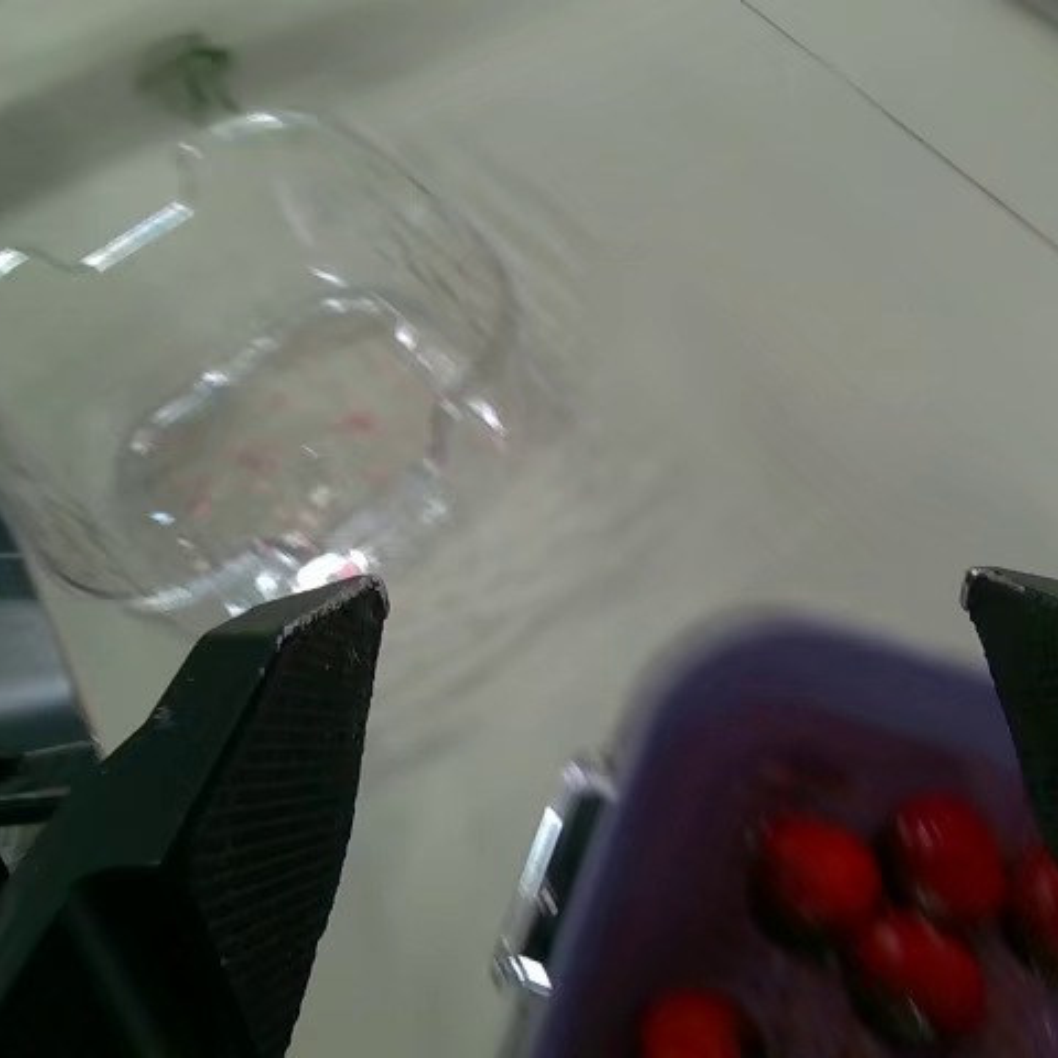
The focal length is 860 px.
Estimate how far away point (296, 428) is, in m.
0.33
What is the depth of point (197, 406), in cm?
33.9
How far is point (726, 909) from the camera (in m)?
0.21
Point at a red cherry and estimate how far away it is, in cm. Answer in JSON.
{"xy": [944, 849], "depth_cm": 20.4}
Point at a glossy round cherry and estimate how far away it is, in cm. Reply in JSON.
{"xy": [691, 1023], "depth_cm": 19.4}
